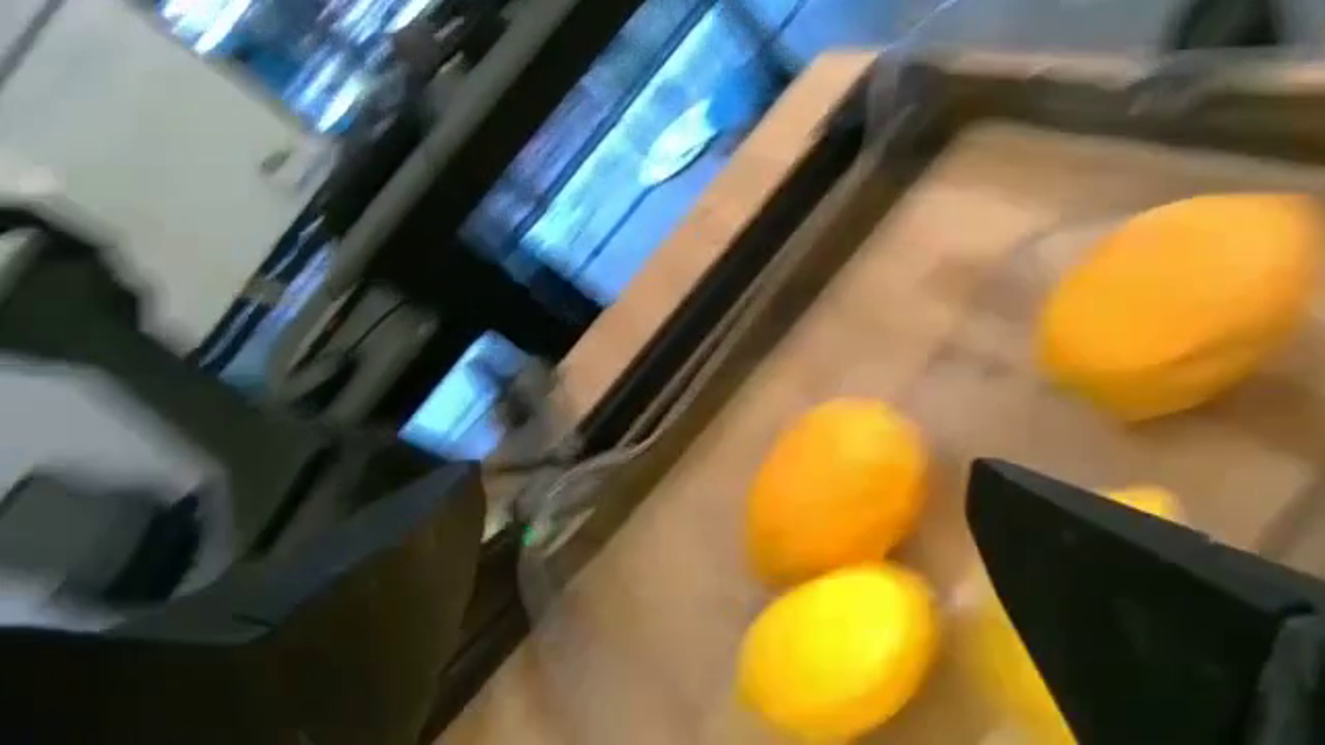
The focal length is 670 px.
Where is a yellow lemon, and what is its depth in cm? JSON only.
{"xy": [839, 644], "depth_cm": 19.7}
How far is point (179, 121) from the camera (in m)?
2.254
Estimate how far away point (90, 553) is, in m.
2.595
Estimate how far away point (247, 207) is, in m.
2.416
